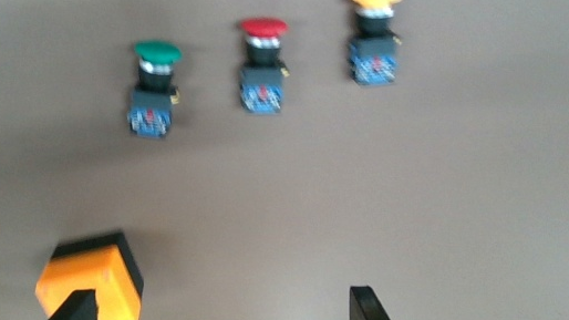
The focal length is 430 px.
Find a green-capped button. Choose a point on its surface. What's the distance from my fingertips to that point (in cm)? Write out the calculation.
Where the fingertips would meet: pixel (223, 295), depth: about 16.4 cm
Green-capped button: pixel (158, 53), depth: about 35.0 cm
Forward = object depth - fingertip depth = 35.0 - 16.4 = 18.6 cm
Right of the fingertips: about -6.5 cm
Down from the fingertips: about -12.9 cm
Distance = sqrt(forward^2 + right^2 + down^2) = sqrt(18.6^2 + (-6.5)^2 + (-12.9)^2) = 23.6 cm
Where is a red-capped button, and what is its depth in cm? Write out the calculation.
Position in the image: (260, 27)
Opposite edges: (241, 27), (287, 27)
Size in pixels = 287 - 241 = 46 px
Physical size: about 3.7 cm
Distance from the camera = focal length * physical size / size in pixels = 430 * 3.7 / 46 = 34.6 cm
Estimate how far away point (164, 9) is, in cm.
35.8
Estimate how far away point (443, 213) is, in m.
0.472
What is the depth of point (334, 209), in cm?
45.7
